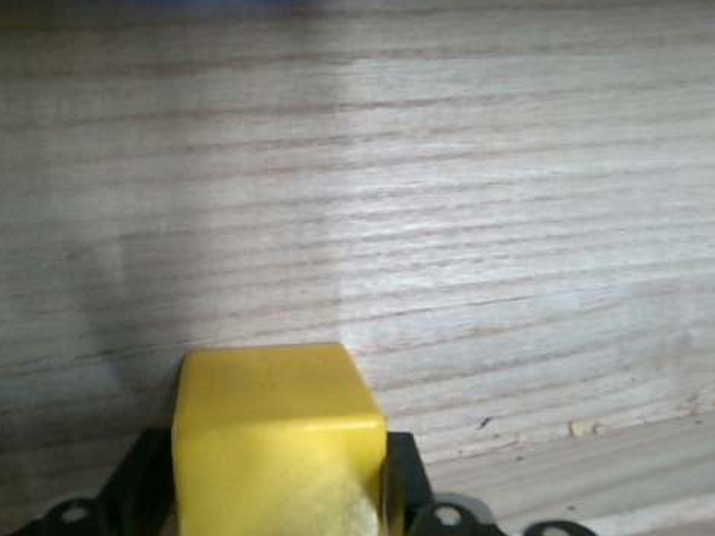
gripper cam: up or down to line up with the yellow block near (277, 429)? Answer: up
